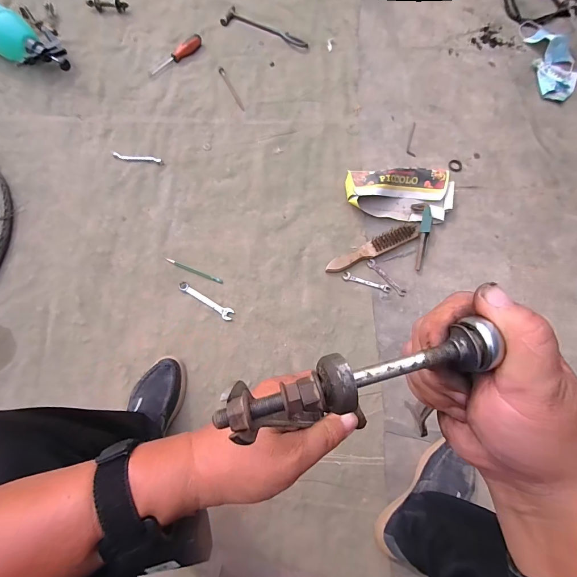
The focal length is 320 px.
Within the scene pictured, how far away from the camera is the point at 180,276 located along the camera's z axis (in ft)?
2.626

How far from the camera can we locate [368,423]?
70.6 centimetres

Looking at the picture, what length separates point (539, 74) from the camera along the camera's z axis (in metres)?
0.979

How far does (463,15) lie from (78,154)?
126.4 centimetres

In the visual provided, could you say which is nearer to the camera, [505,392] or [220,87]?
[505,392]

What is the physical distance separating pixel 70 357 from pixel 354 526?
723 mm

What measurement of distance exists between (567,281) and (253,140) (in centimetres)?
88.5

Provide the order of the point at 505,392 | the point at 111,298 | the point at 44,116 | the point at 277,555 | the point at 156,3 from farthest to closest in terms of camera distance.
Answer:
the point at 156,3 > the point at 44,116 > the point at 111,298 > the point at 277,555 > the point at 505,392

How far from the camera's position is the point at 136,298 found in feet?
2.604

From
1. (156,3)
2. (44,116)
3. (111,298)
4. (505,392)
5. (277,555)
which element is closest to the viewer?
(505,392)

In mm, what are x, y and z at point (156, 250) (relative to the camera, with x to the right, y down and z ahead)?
(-331, -96, 801)

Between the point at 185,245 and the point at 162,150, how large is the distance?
0.293 m

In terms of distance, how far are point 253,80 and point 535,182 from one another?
85.3cm

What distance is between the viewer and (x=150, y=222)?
0.825 meters

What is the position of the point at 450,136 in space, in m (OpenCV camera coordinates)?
(0.462, -0.438, 0.928)

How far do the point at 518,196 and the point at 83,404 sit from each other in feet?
3.998

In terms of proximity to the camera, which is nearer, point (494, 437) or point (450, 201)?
point (494, 437)

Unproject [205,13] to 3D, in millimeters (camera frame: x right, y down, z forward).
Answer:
(-261, -860, 1005)

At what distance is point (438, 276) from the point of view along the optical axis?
823 millimetres

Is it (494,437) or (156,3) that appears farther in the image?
(156,3)

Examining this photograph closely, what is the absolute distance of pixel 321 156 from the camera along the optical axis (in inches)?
35.28

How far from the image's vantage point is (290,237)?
844 mm

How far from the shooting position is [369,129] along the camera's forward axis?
93.1cm
